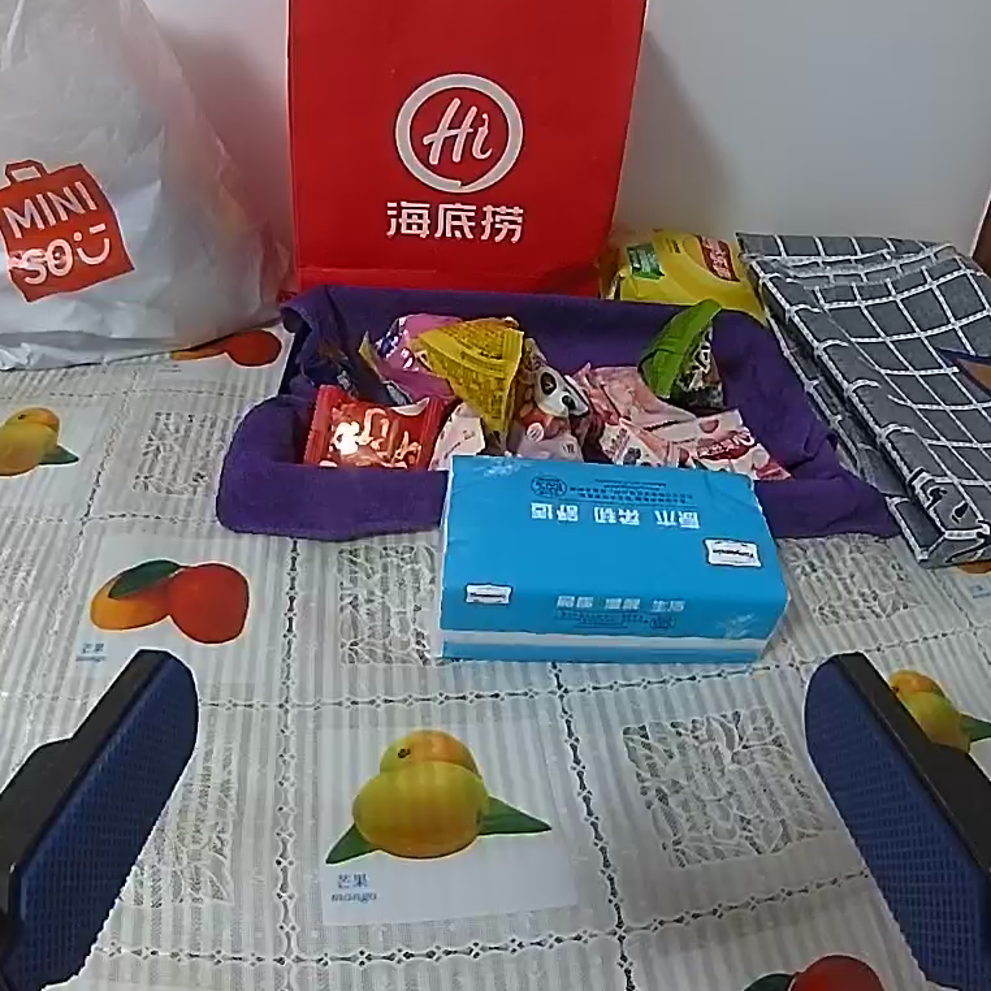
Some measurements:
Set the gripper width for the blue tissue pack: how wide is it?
A grasp on the blue tissue pack requires a jaw opening of about 9.2 cm.
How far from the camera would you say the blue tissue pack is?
Seen from the camera, the blue tissue pack lies at a depth of 33.9 cm.
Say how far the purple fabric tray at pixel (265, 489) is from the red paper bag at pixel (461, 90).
From the purple fabric tray at pixel (265, 489) to the red paper bag at pixel (461, 90) it is 28.3 cm.
